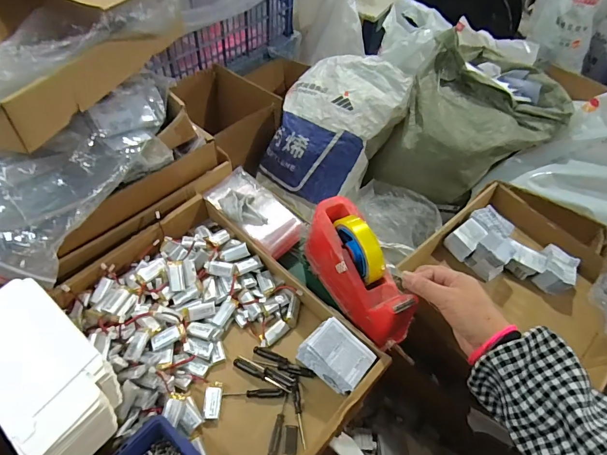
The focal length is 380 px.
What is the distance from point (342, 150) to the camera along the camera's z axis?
1206 millimetres

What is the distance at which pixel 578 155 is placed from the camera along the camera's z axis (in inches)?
45.33

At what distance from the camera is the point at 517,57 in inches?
52.37

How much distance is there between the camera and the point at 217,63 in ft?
4.699

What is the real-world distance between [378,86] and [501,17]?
3.514 ft

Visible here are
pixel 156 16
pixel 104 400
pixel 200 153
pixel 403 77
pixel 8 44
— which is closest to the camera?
pixel 104 400

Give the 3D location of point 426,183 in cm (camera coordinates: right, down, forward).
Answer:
(42.3, -15.0, 129.6)

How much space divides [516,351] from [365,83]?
41.86 inches

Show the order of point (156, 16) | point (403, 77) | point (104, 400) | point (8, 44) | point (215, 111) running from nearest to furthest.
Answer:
point (104, 400)
point (8, 44)
point (156, 16)
point (403, 77)
point (215, 111)

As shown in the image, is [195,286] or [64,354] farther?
[195,286]

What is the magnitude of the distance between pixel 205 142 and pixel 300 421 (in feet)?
1.409

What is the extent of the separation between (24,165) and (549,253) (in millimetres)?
902

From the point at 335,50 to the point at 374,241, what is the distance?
55.75 inches

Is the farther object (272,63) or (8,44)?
(272,63)

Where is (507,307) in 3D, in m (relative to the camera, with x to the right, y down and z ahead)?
(0.408, 0.161, 0.754)

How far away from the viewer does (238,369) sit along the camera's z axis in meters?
0.491

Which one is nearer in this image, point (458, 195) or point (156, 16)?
point (156, 16)

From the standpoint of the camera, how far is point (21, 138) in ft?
1.288

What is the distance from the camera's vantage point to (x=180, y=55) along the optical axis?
128.3cm

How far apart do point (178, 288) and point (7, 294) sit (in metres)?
0.184

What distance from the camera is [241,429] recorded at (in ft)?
1.491

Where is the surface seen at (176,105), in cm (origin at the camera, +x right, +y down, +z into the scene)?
(-18.8, -18.1, 55.8)

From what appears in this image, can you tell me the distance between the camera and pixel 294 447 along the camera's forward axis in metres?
0.439
